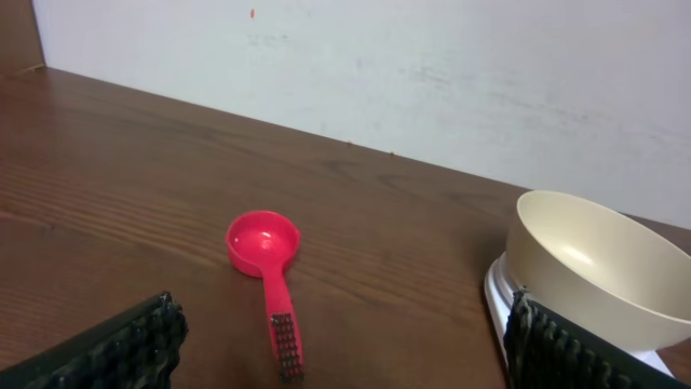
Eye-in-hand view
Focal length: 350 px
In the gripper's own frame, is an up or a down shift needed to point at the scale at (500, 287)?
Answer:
down
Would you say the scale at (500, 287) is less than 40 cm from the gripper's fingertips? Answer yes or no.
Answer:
yes
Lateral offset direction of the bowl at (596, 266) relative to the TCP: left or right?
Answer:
right
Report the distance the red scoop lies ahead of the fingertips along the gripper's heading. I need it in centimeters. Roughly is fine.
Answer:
22 cm
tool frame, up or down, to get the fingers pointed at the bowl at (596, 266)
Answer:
down
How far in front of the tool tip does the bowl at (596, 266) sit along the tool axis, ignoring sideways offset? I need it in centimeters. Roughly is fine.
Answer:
23 cm
